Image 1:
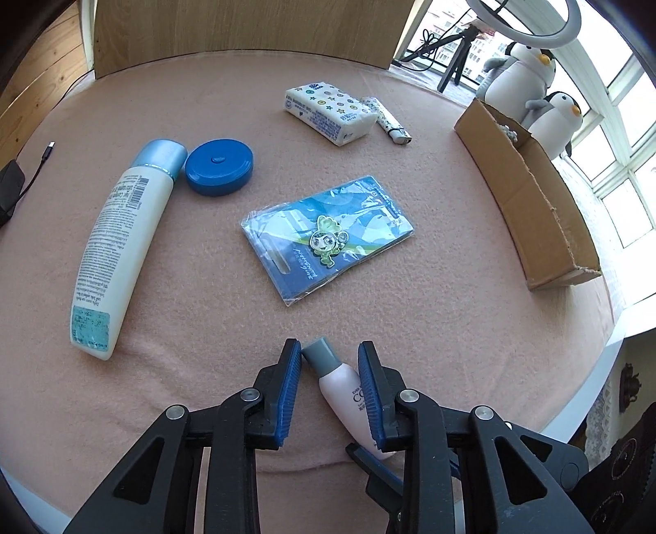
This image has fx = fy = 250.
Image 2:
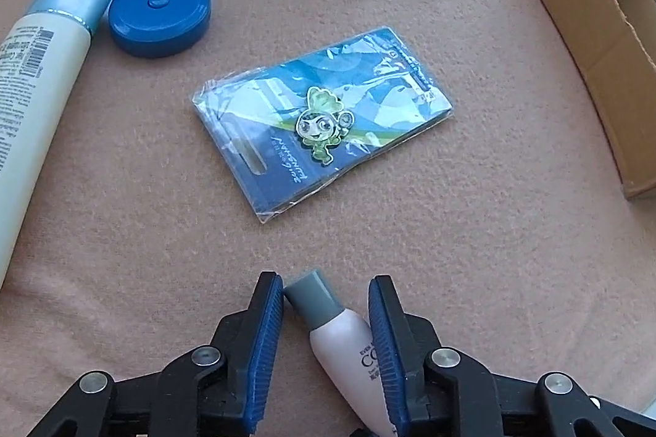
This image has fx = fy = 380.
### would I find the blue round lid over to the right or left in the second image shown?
left

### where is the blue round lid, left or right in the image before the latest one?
left

